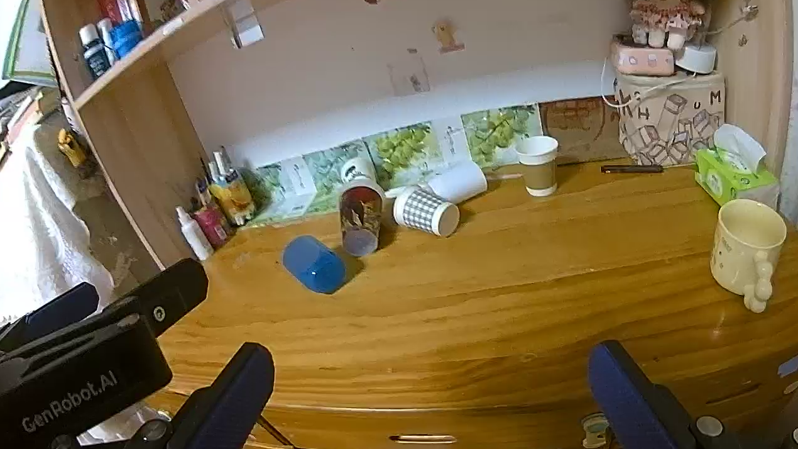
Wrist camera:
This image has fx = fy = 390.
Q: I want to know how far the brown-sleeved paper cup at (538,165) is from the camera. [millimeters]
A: 590 millimetres
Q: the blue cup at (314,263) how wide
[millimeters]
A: 67 millimetres
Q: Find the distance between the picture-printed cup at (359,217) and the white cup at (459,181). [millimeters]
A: 176 millimetres
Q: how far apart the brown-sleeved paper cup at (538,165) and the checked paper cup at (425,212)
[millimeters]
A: 193 millimetres
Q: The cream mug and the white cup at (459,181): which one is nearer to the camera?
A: the cream mug
